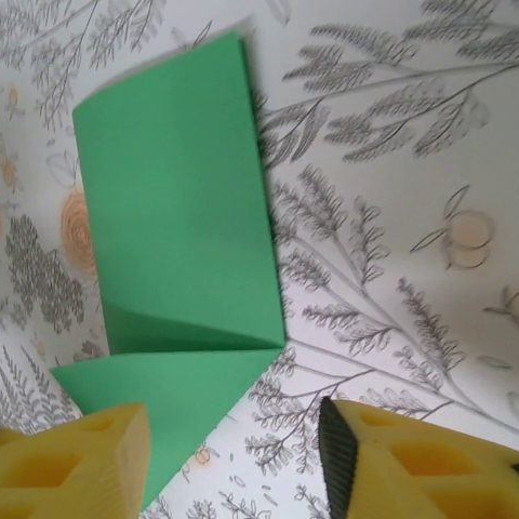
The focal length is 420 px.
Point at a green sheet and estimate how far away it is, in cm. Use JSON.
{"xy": [167, 140], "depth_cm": 14.9}
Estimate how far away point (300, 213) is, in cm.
12.5
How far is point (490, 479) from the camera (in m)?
0.059
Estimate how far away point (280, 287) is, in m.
0.133
